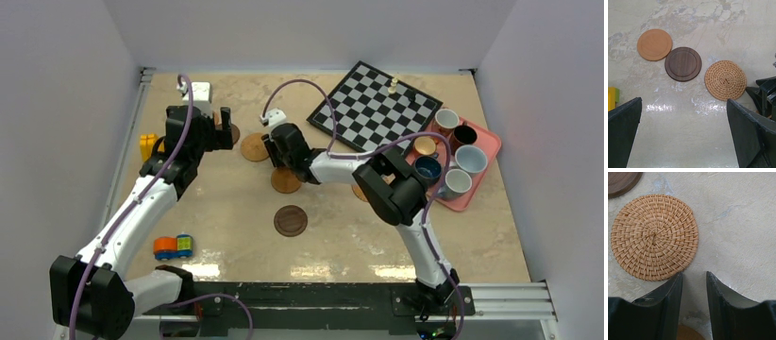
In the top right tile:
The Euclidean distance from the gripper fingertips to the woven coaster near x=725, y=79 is 22 cm.
